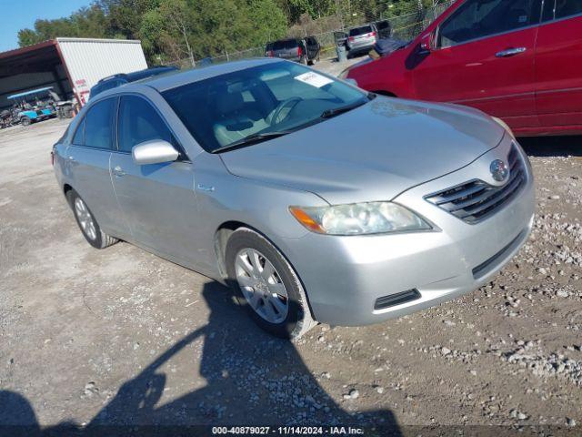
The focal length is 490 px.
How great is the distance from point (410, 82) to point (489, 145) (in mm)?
2886

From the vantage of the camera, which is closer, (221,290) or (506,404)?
(506,404)

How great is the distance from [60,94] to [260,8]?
21.9m

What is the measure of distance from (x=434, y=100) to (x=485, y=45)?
2.59 feet

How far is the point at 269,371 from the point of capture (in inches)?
113

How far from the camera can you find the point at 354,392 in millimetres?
2572

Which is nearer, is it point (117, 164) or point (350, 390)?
point (350, 390)

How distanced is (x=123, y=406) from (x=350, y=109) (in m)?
2.51

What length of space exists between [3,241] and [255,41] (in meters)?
46.0

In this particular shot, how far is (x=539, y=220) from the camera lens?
154 inches

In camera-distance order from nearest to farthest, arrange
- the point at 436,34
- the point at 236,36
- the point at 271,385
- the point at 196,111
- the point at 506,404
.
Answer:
the point at 506,404 → the point at 271,385 → the point at 196,111 → the point at 436,34 → the point at 236,36

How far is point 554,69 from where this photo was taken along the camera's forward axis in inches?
174

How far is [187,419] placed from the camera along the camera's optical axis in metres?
2.63

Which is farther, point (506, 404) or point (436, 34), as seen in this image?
point (436, 34)

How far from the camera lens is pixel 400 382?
2.58 metres

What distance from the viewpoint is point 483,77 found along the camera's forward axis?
496cm

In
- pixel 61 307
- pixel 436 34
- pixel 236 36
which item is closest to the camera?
pixel 61 307

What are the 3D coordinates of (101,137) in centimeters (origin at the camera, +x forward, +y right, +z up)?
(440, -172, 74)

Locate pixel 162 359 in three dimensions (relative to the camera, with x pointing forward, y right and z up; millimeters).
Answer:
(3207, -848, -926)

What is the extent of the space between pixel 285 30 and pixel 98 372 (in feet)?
172

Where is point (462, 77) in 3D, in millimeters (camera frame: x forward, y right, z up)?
(5121, 1804, 1478)

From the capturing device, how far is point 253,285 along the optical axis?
3.10 meters

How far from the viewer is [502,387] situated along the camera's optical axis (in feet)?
7.95
